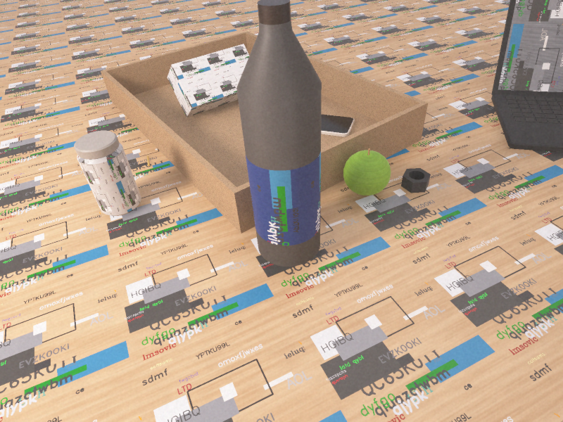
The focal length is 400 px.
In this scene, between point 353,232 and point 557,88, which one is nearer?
point 353,232

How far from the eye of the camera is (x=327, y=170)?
63.1 cm

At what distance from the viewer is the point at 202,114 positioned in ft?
2.887

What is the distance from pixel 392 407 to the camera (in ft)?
1.265

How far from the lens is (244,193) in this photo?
54.8 centimetres

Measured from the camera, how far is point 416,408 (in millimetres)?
384

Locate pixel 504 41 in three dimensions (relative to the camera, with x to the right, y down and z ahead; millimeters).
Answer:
(459, -348, 819)

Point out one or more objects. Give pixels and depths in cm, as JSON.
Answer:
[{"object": "box", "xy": [208, 79], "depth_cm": 84.0}, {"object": "jar", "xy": [108, 172], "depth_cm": 57.6}, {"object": "bottle", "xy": [282, 139], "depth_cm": 40.5}, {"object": "nut", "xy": [412, 181], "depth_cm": 62.2}]

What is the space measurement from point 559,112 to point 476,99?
156 millimetres

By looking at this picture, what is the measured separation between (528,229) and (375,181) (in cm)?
22.0

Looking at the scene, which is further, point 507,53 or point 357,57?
point 357,57

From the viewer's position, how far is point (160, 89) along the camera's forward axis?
99.7 centimetres

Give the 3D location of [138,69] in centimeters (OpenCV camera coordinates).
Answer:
(-34.2, -34.1, 95.7)

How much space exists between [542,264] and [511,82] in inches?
19.56

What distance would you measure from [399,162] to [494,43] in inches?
26.87

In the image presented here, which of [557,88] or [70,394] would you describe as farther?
[557,88]

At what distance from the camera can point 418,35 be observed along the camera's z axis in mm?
1204

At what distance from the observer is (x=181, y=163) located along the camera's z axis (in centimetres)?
68.9
